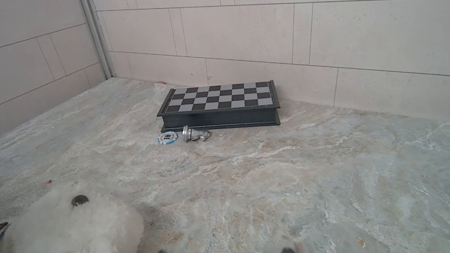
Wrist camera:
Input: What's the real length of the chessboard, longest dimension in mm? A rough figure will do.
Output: 246 mm
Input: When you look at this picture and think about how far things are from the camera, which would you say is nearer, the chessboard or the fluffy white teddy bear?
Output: The fluffy white teddy bear
